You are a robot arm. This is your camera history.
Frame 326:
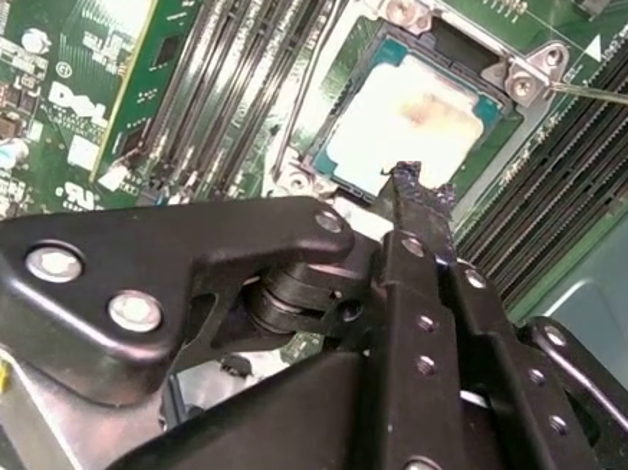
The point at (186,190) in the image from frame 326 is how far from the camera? Maybe 20.8 centimetres.
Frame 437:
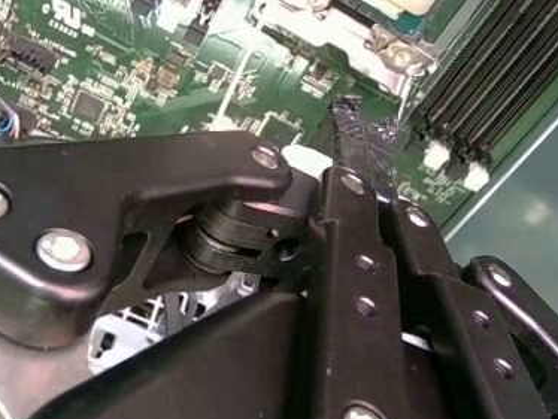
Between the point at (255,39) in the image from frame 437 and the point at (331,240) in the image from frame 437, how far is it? My estimate is 14.9 centimetres.
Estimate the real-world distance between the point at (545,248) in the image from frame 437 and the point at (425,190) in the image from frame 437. The distance is about 6.6 centimetres.
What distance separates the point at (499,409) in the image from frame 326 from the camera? Maybe 8.7 centimetres.
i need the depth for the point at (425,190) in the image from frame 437 Around 26.3 centimetres.
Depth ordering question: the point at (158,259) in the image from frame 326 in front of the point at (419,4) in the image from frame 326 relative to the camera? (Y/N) Y
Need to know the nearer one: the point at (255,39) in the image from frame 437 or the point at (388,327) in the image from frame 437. The point at (388,327) in the image from frame 437 sits closer.
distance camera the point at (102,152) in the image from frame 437 Roughly 9.3 centimetres from the viewpoint.
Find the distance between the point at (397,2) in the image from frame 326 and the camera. Maybe 17.0 centimetres.
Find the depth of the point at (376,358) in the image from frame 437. 7.4 centimetres or so.
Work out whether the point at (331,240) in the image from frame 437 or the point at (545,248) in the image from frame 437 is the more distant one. The point at (545,248) in the image from frame 437 is further.
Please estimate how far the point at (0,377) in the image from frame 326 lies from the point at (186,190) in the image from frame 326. Just about 13.9 centimetres.
